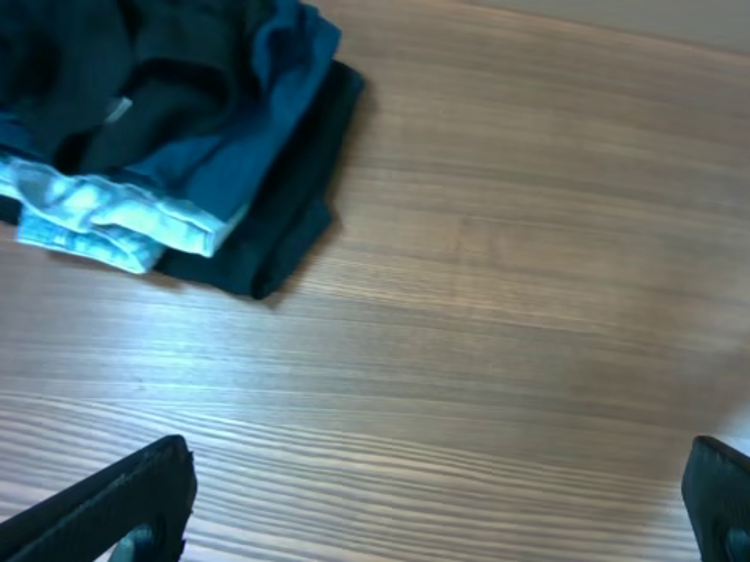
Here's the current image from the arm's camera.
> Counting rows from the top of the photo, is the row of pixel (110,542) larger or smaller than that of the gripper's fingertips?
Larger
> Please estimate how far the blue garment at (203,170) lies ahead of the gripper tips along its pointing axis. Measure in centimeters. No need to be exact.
Approximately 32 centimeters
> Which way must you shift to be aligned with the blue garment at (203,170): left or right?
Left
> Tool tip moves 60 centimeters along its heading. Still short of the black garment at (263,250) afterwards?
No
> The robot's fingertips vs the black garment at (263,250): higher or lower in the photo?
Lower
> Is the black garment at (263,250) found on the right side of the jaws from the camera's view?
No
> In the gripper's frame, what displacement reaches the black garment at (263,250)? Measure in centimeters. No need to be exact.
Left by 15 centimeters, down by 9 centimeters, forward by 33 centimeters
